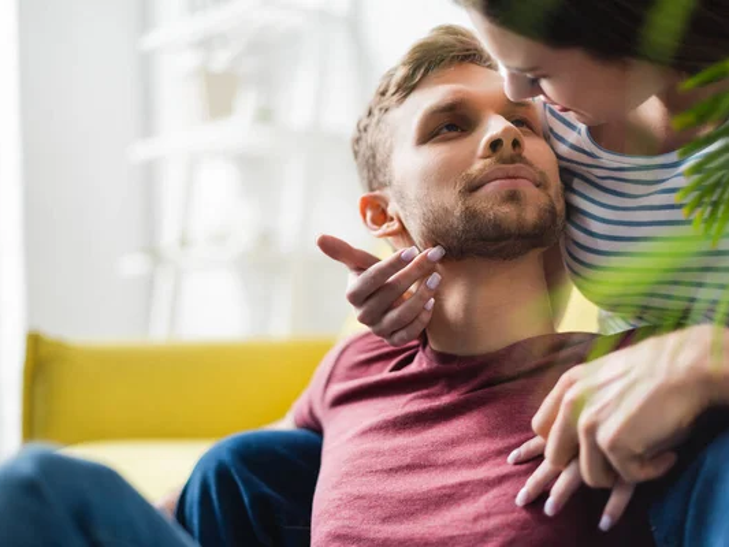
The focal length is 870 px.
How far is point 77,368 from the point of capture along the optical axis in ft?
5.62

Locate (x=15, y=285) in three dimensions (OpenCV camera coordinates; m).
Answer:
(-1.19, 0.04, 2.94)

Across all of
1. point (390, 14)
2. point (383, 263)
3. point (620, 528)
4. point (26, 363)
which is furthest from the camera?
point (390, 14)

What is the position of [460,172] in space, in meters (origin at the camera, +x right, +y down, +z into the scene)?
(0.10, -0.11, 0.93)

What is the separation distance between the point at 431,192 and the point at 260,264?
192 cm

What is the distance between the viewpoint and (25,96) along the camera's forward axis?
2.97 m

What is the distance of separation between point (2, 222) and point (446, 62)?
7.62 feet

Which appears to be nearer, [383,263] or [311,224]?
[383,263]

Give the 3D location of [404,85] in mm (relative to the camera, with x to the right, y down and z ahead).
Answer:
(47, -224, 1036)

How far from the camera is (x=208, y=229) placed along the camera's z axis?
3076 millimetres

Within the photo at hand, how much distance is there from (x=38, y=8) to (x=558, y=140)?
101 inches

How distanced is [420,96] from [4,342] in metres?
2.31

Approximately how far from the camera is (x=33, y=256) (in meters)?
2.99

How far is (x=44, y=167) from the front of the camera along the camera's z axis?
304 cm

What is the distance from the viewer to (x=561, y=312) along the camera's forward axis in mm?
947

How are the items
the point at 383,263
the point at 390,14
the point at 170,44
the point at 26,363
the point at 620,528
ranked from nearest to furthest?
the point at 620,528 < the point at 383,263 < the point at 26,363 < the point at 390,14 < the point at 170,44

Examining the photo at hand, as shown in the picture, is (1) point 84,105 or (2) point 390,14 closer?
(2) point 390,14

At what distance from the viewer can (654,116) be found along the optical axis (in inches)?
33.6

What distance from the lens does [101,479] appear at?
0.58 meters

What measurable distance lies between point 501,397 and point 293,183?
211 centimetres

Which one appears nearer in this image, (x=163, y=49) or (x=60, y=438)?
(x=60, y=438)

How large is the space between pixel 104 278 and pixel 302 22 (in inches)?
48.7

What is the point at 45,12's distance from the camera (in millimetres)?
3050
